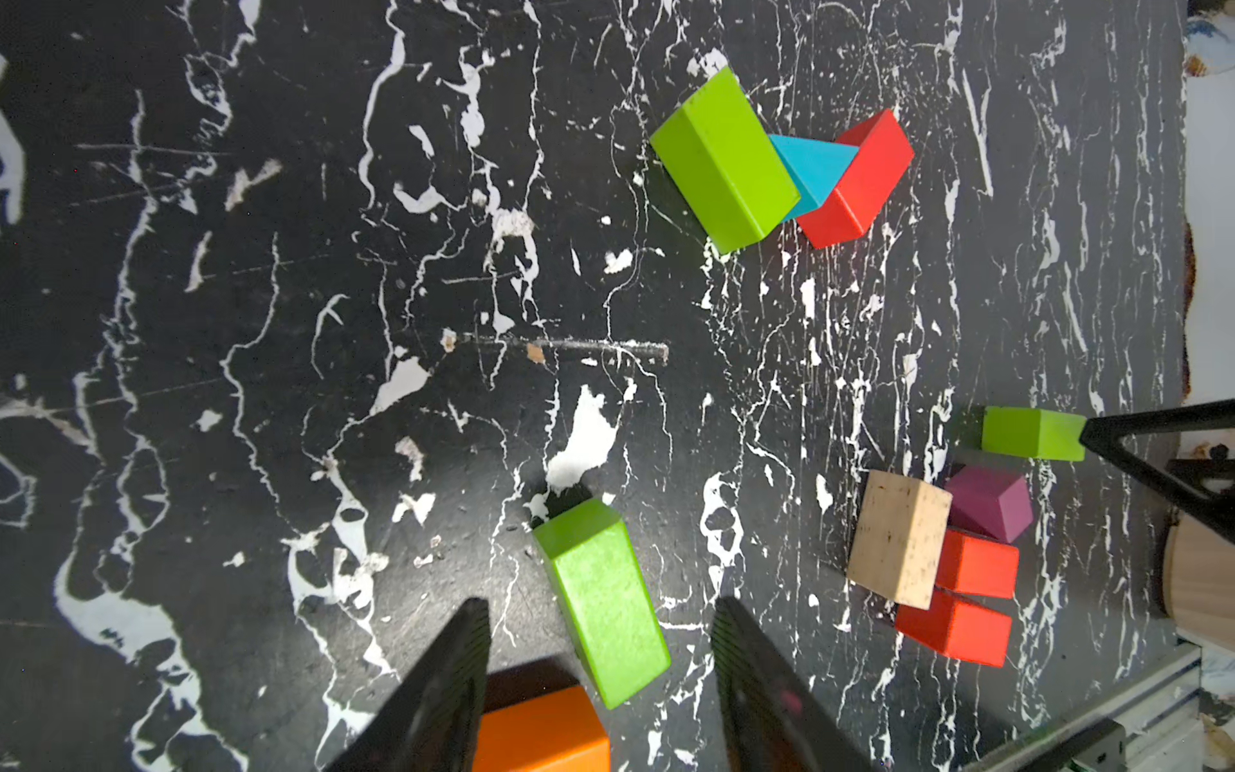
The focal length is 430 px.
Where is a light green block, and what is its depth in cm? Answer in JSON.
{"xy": [1026, 432], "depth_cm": 26.6}
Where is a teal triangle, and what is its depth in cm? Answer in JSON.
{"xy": [817, 162], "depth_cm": 18.9}
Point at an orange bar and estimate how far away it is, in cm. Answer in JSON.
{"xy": [975, 561], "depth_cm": 23.7}
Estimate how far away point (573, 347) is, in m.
0.178
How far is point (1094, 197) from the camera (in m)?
0.347
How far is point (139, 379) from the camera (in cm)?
12.7
